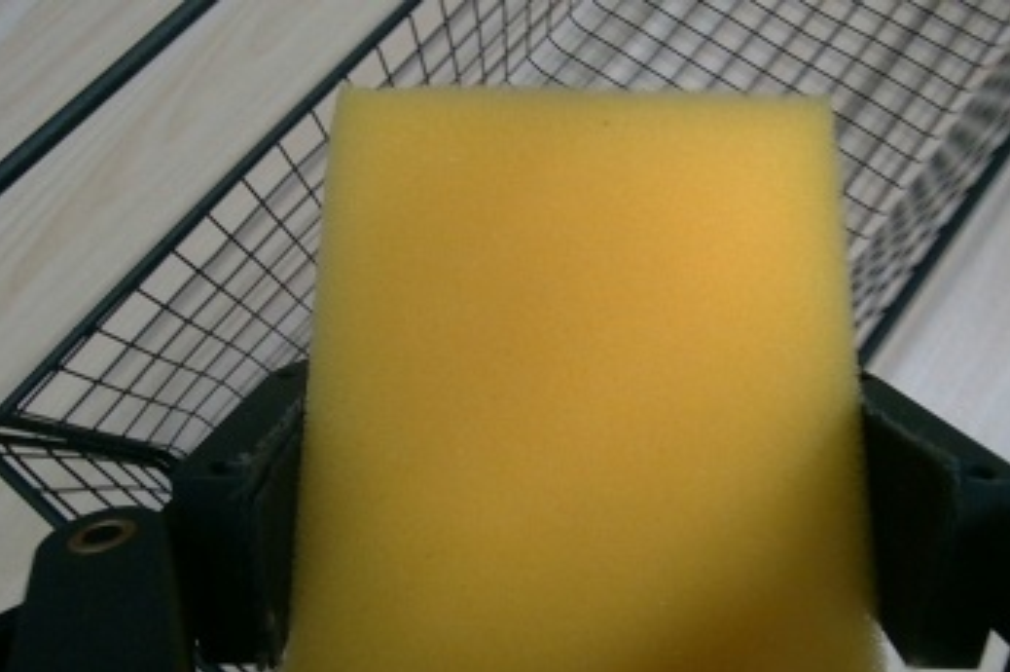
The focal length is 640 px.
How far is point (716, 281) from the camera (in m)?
0.076
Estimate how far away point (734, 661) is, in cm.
6.9
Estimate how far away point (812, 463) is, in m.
0.074
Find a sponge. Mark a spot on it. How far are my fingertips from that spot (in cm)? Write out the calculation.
Where the fingertips would meet: at (562, 393), depth ≈ 11.4 cm
Sponge: at (576, 395), depth ≈ 7.3 cm
Forward = object depth - fingertip depth = 7.3 - 11.4 = -4.1 cm
Right of the fingertips ≈ -0.2 cm
Down from the fingertips ≈ -0.2 cm
Straight-line distance = sqrt(forward^2 + right^2 + down^2) = sqrt((-4.1)^2 + (-0.2)^2 + (-0.2)^2) = 4.1 cm
